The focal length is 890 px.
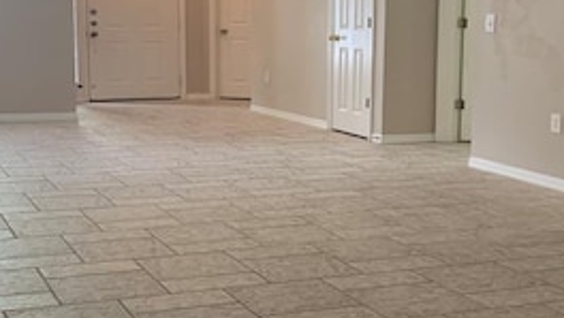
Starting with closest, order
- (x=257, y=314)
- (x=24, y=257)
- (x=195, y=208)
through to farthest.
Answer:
(x=257, y=314) < (x=24, y=257) < (x=195, y=208)

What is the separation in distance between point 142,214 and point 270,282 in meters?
1.31

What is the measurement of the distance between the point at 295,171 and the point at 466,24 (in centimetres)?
222

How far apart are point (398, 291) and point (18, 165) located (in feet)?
11.2

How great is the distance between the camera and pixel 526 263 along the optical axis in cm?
365

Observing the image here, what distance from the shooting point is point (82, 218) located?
440 centimetres

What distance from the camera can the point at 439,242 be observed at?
3983 millimetres

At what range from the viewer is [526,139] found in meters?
5.39

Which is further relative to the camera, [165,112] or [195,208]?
[165,112]

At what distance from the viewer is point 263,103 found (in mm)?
9287

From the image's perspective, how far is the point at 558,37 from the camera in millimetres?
5044

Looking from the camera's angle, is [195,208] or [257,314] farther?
[195,208]

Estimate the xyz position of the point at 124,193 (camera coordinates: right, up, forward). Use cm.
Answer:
(-88, -19, 502)

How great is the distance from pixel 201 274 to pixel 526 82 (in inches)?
107

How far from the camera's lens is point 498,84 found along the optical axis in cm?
559

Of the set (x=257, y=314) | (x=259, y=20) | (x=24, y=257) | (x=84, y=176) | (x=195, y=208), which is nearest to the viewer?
(x=257, y=314)

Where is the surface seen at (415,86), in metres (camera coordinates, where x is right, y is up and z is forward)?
(1.07, 0.58, 7.05)

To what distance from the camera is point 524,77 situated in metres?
5.35

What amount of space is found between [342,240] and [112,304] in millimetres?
1241

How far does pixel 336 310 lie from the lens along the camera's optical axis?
307cm

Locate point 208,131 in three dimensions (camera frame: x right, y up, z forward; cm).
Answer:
(-64, 25, 773)

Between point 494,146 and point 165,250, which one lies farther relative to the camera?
point 494,146

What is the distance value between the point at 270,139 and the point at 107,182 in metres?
2.13
